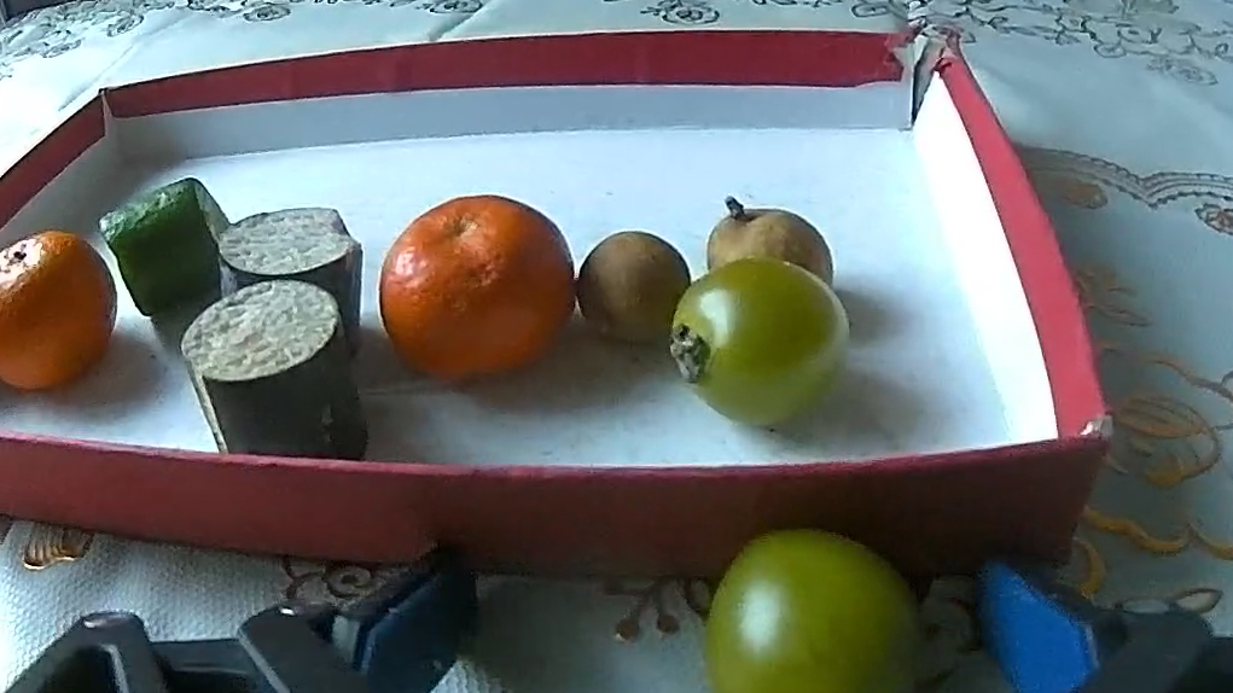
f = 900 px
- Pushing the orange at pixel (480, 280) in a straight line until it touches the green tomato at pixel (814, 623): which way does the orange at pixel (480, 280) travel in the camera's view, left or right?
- Right
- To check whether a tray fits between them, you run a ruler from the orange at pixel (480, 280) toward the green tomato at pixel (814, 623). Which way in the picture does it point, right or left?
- Right
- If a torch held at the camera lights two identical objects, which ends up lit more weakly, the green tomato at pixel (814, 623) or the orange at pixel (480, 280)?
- The orange
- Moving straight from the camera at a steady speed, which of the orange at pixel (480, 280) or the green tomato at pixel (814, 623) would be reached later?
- The orange
